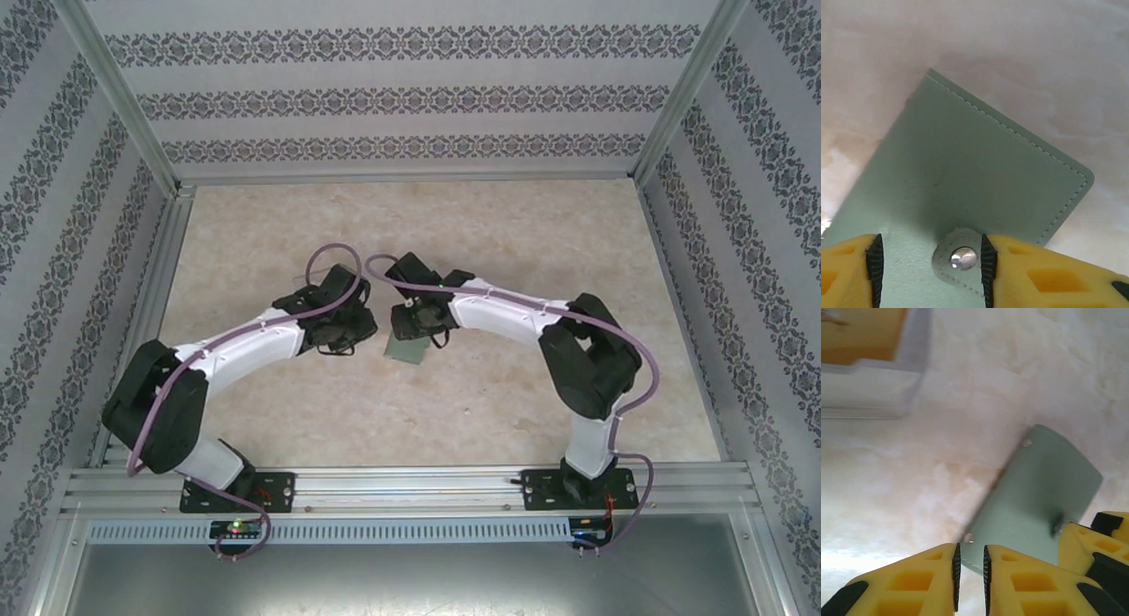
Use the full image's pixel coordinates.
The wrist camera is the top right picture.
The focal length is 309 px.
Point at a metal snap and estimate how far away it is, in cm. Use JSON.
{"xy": [963, 257], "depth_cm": 11.9}
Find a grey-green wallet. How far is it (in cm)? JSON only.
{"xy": [970, 169], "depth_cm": 11.9}
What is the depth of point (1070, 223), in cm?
12.9
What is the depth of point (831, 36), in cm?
13.8
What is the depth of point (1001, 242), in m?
0.083
